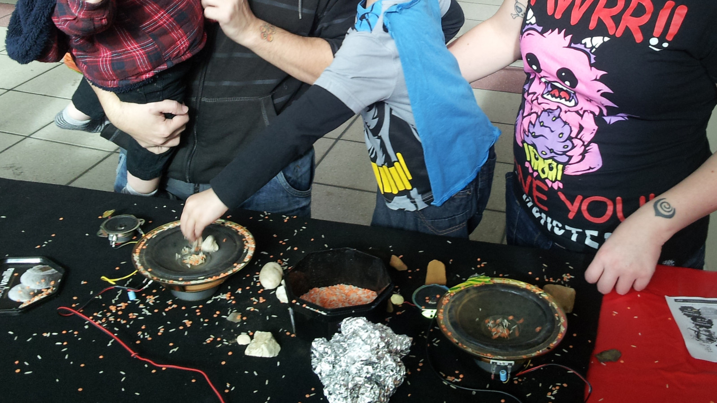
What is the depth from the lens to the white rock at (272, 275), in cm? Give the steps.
Edge pixels: (271, 261), (271, 289)
True span parallel to the image plane ≈ 5.2 cm
Span in the image = 289 - 261 = 28 px
Focal length ≈ 530 px
Depth = focal length · true span / span in the image = 530 · 5.2 / 28 = 98.4 cm
